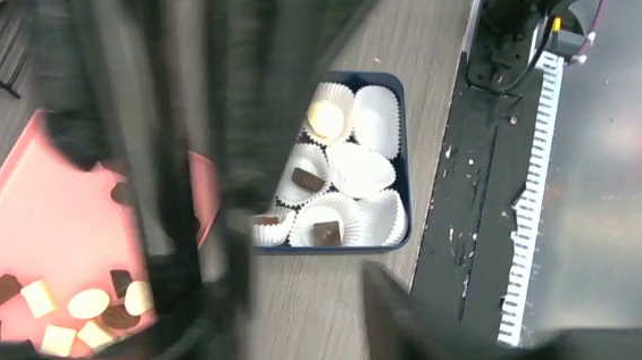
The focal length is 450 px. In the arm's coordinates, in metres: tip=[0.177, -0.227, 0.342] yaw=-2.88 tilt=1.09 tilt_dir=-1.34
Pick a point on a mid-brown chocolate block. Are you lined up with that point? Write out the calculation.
Mid-brown chocolate block: pixel (2, 289)
Where the gripper would land if it went straight down: (291, 292)
Error right in the image ~ -0.283 m
Error up in the image ~ 0.000 m
Image right, in the arm's axes = (cos(yaw), sin(yaw)) = (cos(-2.88), sin(-2.88)) = (-0.966, -0.259)
Image up, in the arm's axes = (-sin(yaw), cos(yaw)) = (0.259, -0.966)
Move = error right * image right + error up * image up = -0.283 * (-0.966, -0.259) + 0.000 * (0.259, -0.966) = (0.273, 0.073) m
New position = tip + move = (0.177, -0.227) + (0.273, 0.073) = (0.450, -0.154) m
Distance to move = sqrt(0.273**2 + 0.073**2) = 0.283 m
Lined up (within 0.02 m)? 0.283 >= 0.02, so no
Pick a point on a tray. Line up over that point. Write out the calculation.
Tray: pixel (48, 223)
Where the gripper would land if it went straight down: (291, 292)
Error right in the image ~ -0.252 m
Error up in the image ~ 0.068 m
Image right, in the arm's axes = (cos(yaw), sin(yaw)) = (cos(-2.88), sin(-2.88)) = (-0.966, -0.259)
Image up, in the arm's axes = (-sin(yaw), cos(yaw)) = (0.259, -0.966)
Move = error right * image right + error up * image up = -0.252 * (-0.966, -0.259) + 0.068 * (0.259, -0.966) = (0.261, 0.000) m
New position = tip + move = (0.177, -0.227) + (0.261, 0.000) = (0.438, -0.227) m
Distance to move = sqrt(0.261**2 + 0.000**2) = 0.261 m
Lined up already (within 0.02 m)? 0.261 >= 0.02, so no
